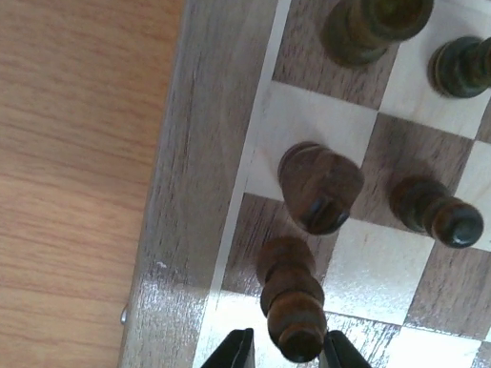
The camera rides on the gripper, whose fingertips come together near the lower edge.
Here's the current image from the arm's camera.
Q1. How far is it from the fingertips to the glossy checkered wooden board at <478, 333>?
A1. 0.070 m

